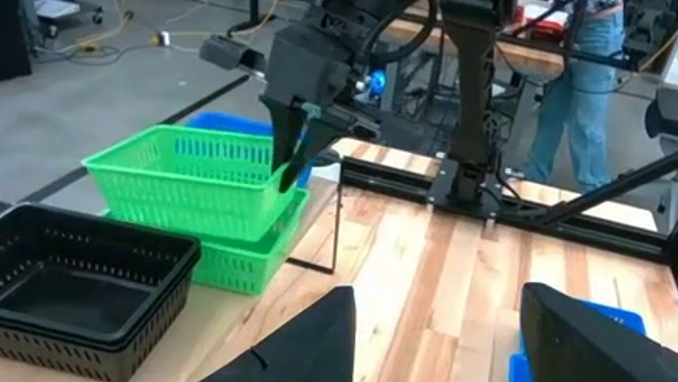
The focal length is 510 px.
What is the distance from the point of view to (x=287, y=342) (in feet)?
0.253

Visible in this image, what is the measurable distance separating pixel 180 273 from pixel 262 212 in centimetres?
8.4

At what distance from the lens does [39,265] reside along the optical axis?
0.440m

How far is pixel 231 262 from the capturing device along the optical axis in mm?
422

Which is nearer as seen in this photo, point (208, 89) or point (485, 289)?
point (485, 289)

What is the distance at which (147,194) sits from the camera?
1.473 feet

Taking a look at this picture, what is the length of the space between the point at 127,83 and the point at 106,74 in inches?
8.05

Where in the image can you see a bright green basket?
(192, 176)

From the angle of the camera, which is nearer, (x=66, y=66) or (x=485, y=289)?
(x=485, y=289)

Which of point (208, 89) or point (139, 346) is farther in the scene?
point (208, 89)

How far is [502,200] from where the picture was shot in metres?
0.867

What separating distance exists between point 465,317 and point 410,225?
0.689 ft

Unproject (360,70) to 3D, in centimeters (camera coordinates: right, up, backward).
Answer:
(1.7, 8.9, -38.2)

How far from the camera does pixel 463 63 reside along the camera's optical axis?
0.672 metres

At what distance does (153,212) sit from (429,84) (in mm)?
2872

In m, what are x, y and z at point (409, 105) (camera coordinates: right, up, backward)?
(0.428, 0.514, -3.050)

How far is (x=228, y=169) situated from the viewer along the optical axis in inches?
20.07

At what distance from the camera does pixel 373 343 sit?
597mm

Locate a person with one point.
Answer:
(596, 88)
